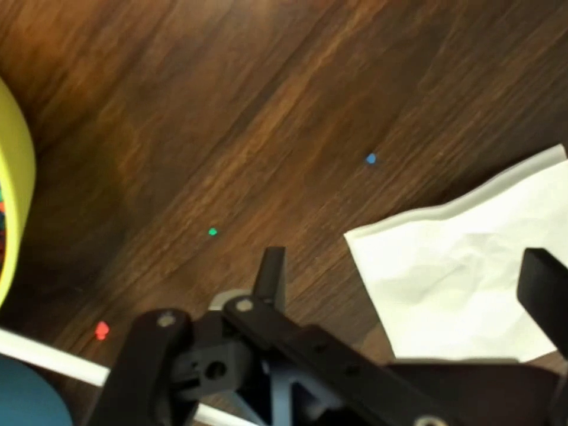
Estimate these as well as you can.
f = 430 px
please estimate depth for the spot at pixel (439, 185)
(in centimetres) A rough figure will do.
22
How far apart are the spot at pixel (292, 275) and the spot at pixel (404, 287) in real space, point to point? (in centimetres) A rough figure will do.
6
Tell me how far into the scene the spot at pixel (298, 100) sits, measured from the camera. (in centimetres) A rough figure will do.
21
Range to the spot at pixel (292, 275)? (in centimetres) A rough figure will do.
24
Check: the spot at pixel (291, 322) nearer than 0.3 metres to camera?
yes
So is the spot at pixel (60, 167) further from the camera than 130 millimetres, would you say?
yes
